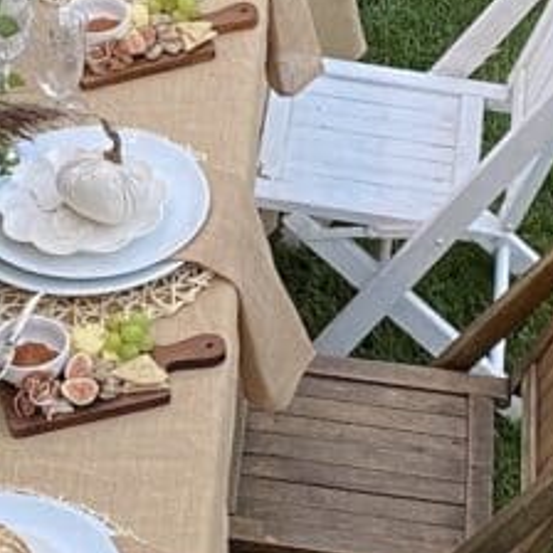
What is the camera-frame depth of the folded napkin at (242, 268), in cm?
255.7
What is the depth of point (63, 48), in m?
2.570
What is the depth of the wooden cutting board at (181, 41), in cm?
279.4
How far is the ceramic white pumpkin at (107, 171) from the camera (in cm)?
248.2
